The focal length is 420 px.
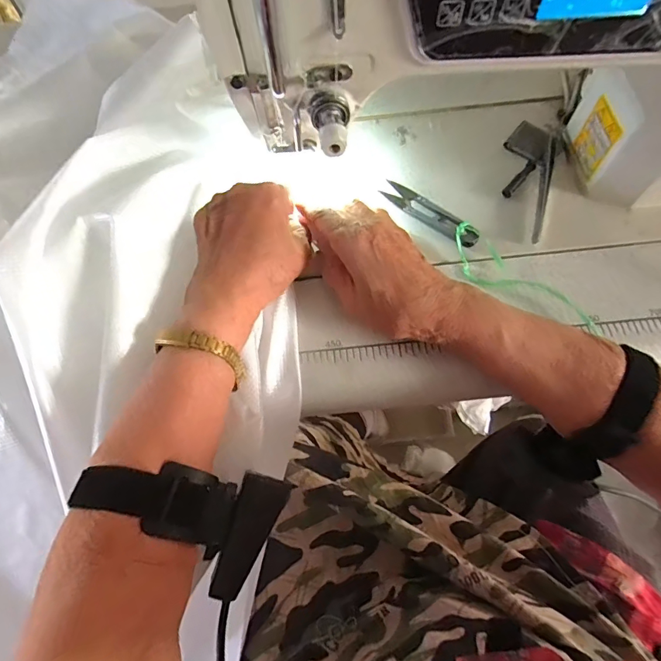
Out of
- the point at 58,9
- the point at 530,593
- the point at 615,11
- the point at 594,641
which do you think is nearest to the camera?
the point at 615,11

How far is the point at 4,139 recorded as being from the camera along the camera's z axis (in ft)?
1.219

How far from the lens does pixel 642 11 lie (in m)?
0.219

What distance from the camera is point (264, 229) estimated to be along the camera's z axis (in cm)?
28.8

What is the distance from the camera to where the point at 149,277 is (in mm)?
281

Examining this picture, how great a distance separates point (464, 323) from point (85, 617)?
253 mm

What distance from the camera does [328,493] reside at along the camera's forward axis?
17.10 inches

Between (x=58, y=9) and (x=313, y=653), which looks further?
(x=58, y=9)

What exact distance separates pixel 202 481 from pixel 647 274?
36.2 centimetres

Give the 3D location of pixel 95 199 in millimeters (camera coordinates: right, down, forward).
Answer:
(-159, -89, 288)

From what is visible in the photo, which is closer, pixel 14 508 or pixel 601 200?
pixel 14 508

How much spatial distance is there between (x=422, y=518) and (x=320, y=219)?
0.326 meters

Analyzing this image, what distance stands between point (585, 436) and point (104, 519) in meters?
0.286

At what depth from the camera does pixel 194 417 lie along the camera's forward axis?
240mm

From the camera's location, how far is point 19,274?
0.248 meters

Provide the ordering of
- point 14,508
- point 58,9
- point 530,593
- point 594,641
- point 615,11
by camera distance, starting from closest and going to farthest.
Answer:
point 615,11
point 14,508
point 594,641
point 530,593
point 58,9

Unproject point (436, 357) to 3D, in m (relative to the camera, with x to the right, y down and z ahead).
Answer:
(0.080, 0.020, 0.318)

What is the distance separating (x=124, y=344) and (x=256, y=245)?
0.104m

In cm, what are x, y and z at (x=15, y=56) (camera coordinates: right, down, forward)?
(-34.8, -30.2, 46.9)

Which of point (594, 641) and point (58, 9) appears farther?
point (58, 9)

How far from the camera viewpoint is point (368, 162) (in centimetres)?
39.8

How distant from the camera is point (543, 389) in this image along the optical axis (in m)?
0.282

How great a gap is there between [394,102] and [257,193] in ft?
0.766
